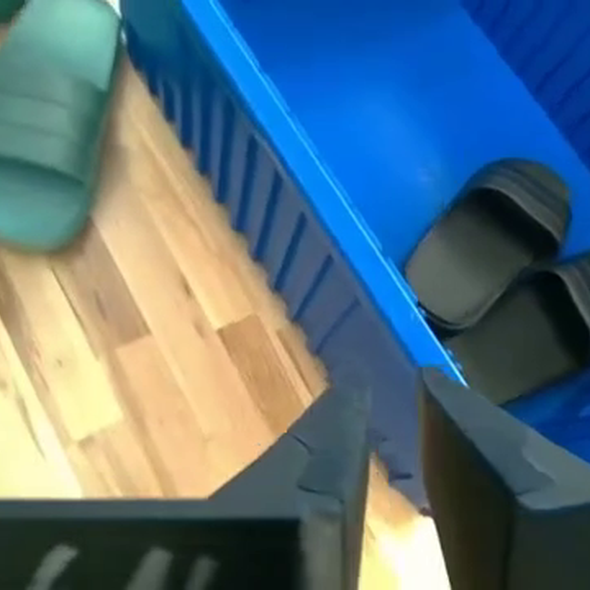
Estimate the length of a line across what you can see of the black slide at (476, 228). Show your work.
Physical size ≈ 9.2 cm
Edges: (454, 200), (516, 276)
Apparent size = √((516 - 454)² + (276 - 200)²) = 98 px
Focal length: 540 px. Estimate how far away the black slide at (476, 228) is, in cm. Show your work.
Depth = focal length · physical size / apparent size = 540 · 9.2 / 98 = 50.7 cm
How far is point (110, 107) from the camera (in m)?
0.476
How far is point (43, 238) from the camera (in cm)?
38.9
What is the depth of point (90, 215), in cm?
43.1
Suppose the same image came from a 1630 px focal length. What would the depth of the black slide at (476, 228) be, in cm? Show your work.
Depth = focal length · physical size / apparent size = 1630 · 9.2 / 98 = 153.0 cm
